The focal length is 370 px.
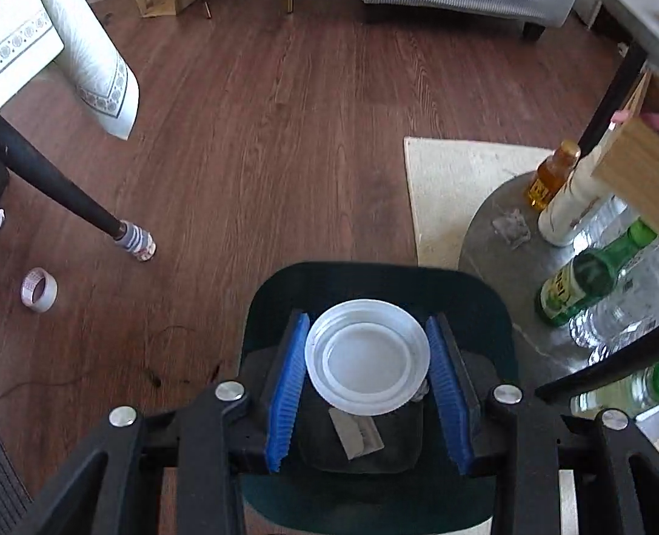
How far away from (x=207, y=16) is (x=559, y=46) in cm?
125.6

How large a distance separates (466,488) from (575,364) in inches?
9.36

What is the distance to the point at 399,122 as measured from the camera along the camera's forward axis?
761mm

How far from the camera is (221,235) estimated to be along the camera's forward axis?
65.0cm

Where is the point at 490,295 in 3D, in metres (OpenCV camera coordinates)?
(0.136, 0.026, 0.295)

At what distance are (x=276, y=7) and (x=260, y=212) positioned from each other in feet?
2.783

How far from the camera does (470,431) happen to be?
7.1cm

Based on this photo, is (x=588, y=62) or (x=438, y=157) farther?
(x=588, y=62)

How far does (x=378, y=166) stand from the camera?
70.9cm

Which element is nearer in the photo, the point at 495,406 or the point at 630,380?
the point at 495,406

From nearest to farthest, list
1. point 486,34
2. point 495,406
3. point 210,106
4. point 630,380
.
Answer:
point 495,406, point 630,380, point 210,106, point 486,34

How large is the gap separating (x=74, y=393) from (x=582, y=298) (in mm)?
781

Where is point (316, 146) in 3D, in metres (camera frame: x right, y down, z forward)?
(-0.030, -0.245, 0.735)

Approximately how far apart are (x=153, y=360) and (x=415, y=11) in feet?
4.068

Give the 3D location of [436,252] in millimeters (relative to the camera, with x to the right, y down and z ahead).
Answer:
(182, -23, 621)

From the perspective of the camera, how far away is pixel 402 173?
699mm

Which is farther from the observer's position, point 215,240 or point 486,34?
point 486,34

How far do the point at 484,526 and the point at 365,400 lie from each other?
1.695ft

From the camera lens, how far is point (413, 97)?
797mm

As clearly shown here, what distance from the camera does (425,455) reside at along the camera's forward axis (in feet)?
1.496

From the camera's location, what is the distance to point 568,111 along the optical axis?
2.597 feet

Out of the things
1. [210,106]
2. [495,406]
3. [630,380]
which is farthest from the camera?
[210,106]

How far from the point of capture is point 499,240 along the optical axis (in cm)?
47.9
